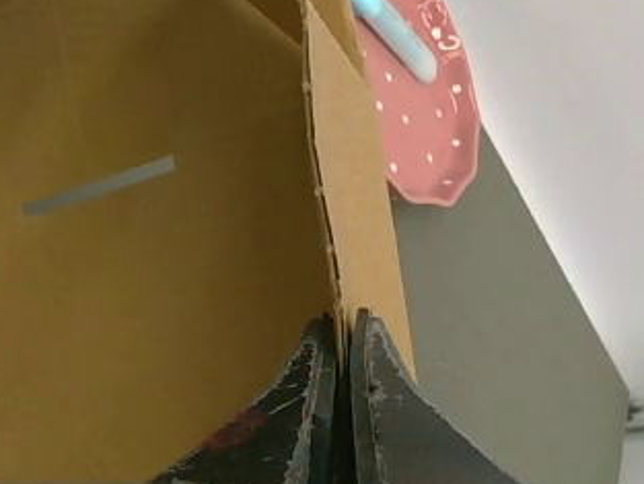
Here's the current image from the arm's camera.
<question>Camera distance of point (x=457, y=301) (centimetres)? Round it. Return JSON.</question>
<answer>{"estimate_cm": 56}</answer>
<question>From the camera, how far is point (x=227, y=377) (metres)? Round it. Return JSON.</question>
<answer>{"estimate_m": 0.19}</answer>
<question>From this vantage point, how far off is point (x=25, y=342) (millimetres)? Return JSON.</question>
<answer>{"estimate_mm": 227}</answer>
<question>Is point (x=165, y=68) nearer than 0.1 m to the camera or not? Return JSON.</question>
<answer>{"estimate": false}</answer>
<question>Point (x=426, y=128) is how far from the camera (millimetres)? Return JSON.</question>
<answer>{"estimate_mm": 559}</answer>
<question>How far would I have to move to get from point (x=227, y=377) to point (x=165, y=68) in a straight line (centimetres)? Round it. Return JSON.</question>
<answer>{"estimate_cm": 8}</answer>
